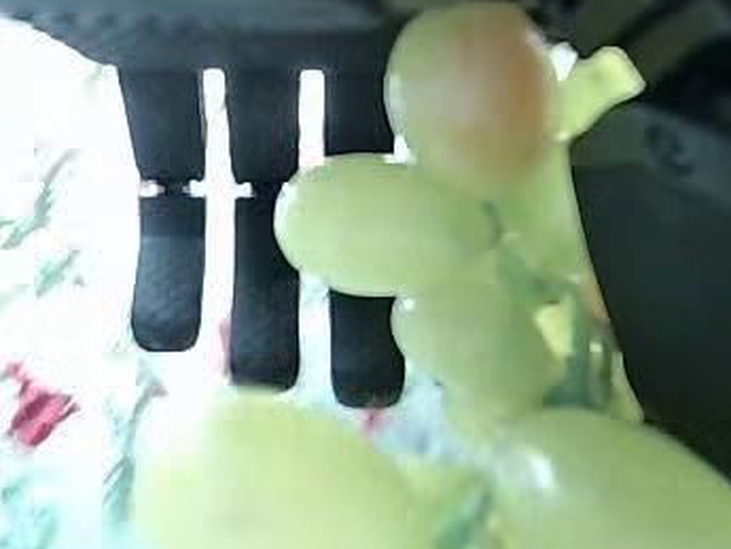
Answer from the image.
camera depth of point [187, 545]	6.5 cm
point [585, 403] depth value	7.9 cm
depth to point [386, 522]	7.0 cm
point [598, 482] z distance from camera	6.9 cm
